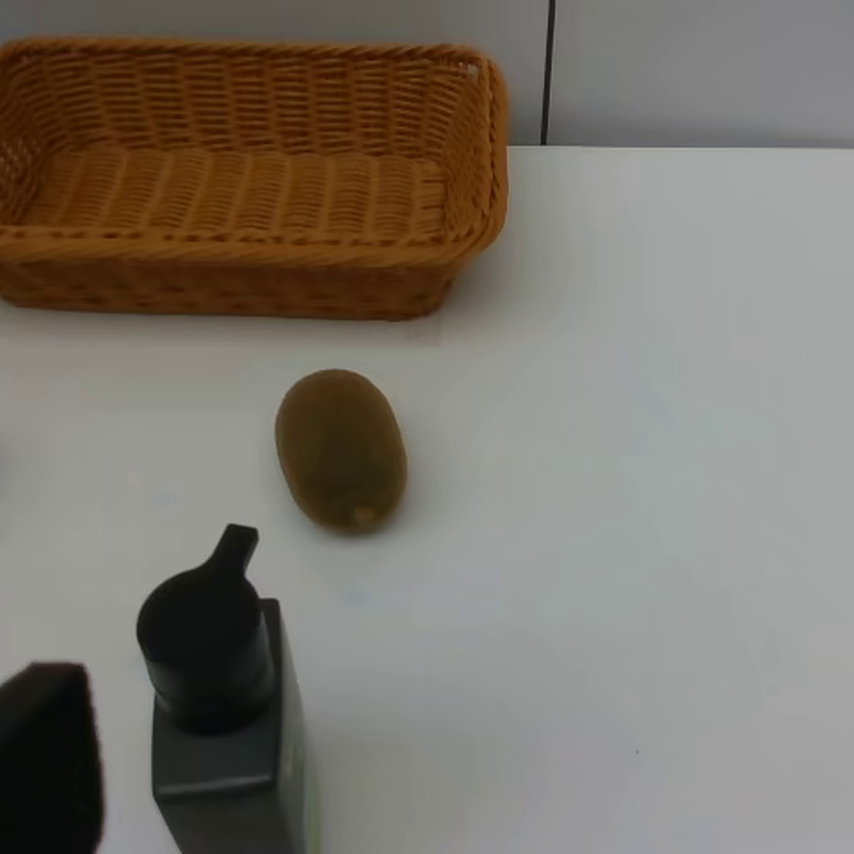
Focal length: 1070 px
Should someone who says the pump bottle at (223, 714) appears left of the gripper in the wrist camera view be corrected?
No
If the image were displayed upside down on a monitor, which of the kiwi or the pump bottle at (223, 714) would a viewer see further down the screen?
The kiwi
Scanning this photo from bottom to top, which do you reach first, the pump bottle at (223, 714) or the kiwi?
The pump bottle
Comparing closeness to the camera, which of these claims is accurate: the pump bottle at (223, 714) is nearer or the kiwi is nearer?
The pump bottle is nearer
